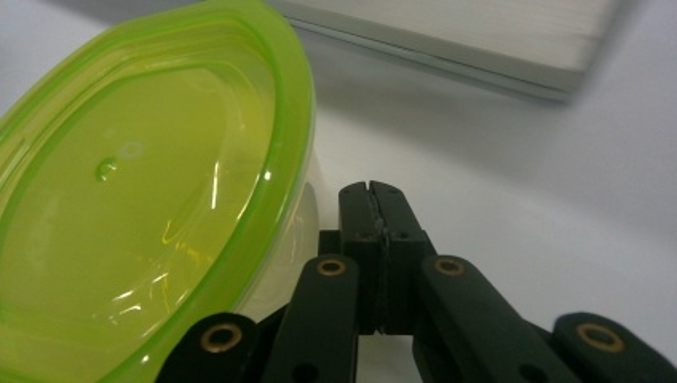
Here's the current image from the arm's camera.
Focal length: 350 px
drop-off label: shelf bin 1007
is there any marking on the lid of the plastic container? it has a small round bump and some shiny reflections on it.
How far away from the viewer does the tub @ (152, 200) sit, in centimeters? 15.0
Tell me the distance from the viewpoint to the point at (674, 106). Measure in centimeters. 12.0
So how far away from us is the point at (657, 230) in this picture, in centimeters? 10.5
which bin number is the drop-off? the drop-off is shelf bin 1007.
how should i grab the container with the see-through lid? gently, by its sides
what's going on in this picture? a black gripper with closed jaws is next to a clear plastic container with a green lid on a white surface, with a pale flat-sided object behind.
